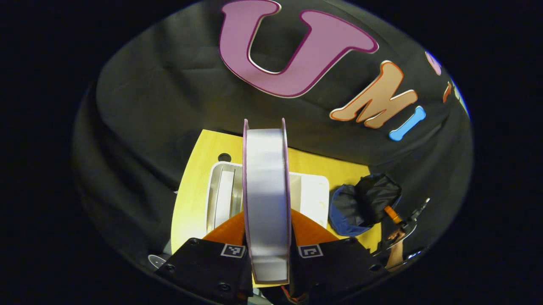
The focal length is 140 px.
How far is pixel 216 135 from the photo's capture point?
0.554 meters

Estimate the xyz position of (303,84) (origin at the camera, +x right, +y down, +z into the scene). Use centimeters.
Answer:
(7.0, -18.0, 25.5)

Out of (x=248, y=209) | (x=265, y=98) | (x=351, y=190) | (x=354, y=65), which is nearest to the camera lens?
(x=248, y=209)

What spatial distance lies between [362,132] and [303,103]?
0.322 meters

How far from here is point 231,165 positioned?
1.088 ft

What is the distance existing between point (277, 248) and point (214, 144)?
525mm

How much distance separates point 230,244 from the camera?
6.8cm

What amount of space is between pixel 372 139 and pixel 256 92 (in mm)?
582

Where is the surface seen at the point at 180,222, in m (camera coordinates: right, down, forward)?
(-0.305, 0.251, 0.320)

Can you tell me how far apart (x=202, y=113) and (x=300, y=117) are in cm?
35.6

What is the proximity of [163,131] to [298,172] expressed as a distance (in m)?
0.631

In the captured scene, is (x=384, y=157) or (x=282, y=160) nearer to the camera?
(x=282, y=160)

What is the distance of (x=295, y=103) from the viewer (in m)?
0.387

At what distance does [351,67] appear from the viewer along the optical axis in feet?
0.768

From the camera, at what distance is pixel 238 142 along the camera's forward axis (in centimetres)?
57.5

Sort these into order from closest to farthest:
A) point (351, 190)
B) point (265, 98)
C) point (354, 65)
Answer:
1. point (354, 65)
2. point (265, 98)
3. point (351, 190)

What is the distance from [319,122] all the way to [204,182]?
479 millimetres

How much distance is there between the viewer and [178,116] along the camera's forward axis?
15.84 inches

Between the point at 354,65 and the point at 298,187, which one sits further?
the point at 298,187

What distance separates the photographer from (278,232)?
0.295ft

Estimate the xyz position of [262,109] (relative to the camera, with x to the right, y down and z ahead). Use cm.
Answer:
(-3.2, -17.3, 42.1)

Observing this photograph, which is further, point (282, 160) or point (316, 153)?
point (316, 153)

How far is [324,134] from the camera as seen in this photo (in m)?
0.523
